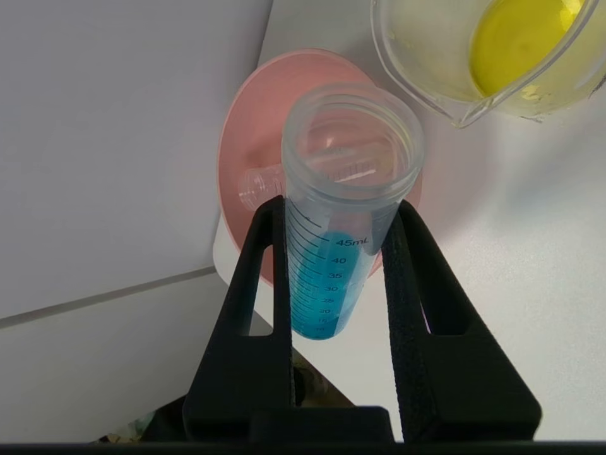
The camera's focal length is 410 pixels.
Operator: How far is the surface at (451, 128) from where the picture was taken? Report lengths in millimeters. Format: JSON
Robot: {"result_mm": 264}
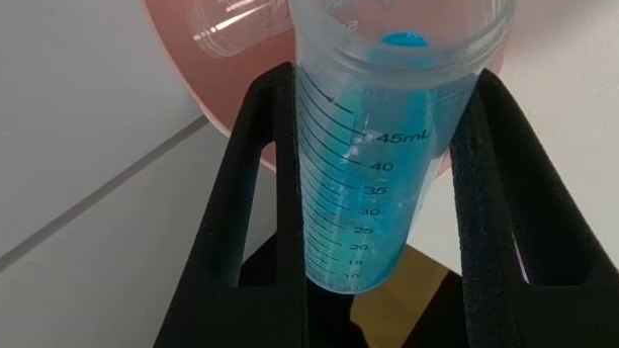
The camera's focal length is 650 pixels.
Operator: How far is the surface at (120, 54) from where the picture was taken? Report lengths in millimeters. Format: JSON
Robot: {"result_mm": 351}
